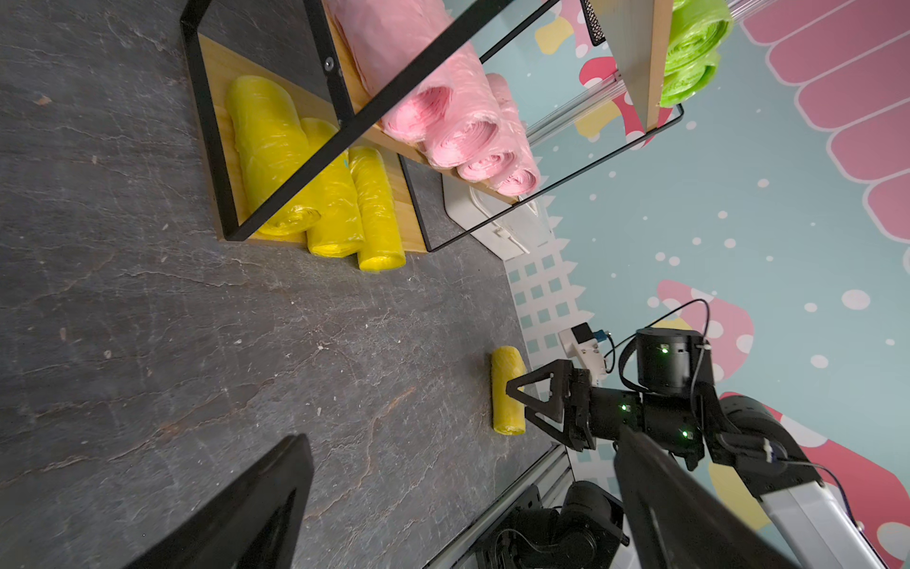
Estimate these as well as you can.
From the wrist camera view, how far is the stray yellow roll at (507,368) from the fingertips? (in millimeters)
448 millimeters
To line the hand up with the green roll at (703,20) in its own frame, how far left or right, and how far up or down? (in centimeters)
17.5 centimeters to the right, 13.9 centimeters up
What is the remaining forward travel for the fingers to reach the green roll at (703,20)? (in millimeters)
217 millimeters
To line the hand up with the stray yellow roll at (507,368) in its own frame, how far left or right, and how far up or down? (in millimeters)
81 millimeters to the right, 277 millimeters down
